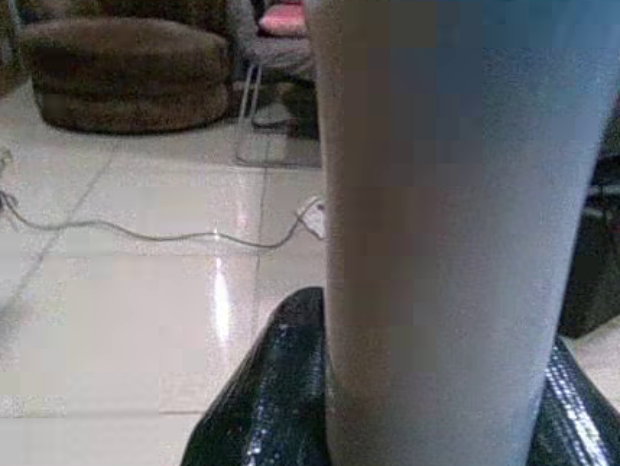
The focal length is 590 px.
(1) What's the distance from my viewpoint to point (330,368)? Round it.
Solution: Estimated at 0.06m.
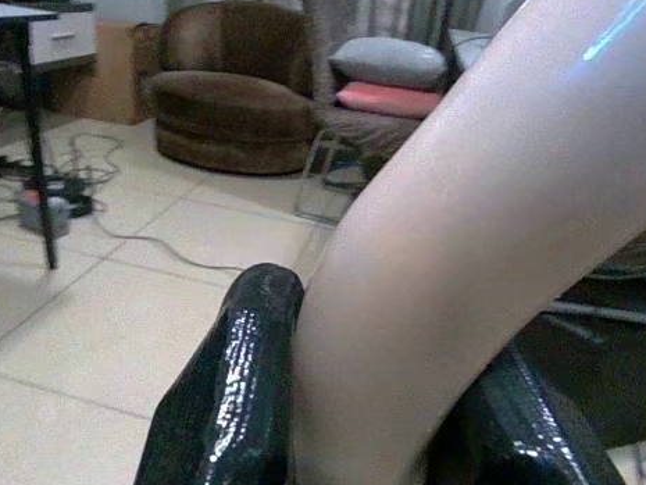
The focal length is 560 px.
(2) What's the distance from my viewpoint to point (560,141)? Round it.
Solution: Estimated at 0.06m.
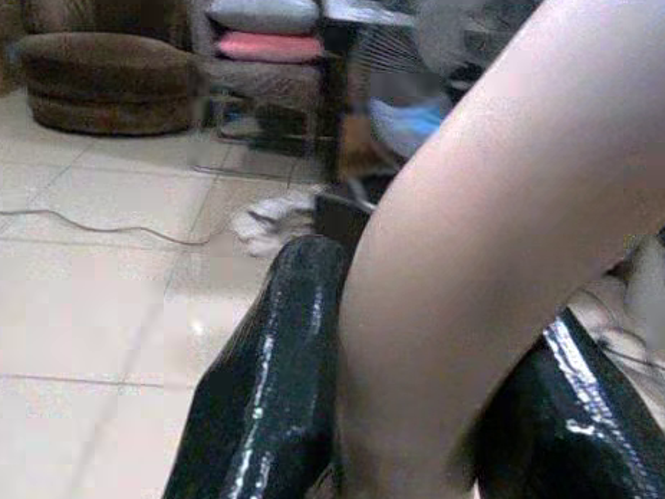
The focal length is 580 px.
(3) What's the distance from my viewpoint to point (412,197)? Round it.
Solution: Estimated at 0.06m.
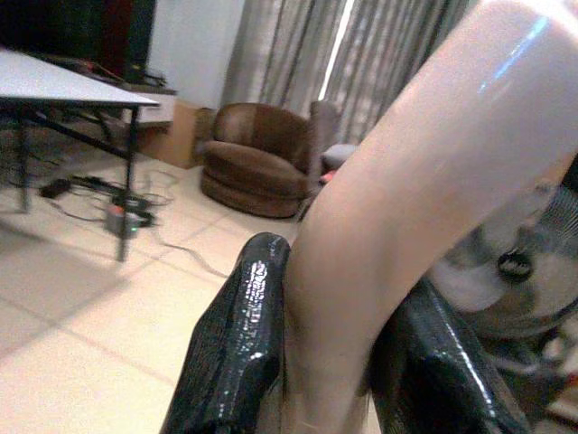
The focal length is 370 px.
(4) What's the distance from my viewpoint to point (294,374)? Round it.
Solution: Estimated at 0.07m.
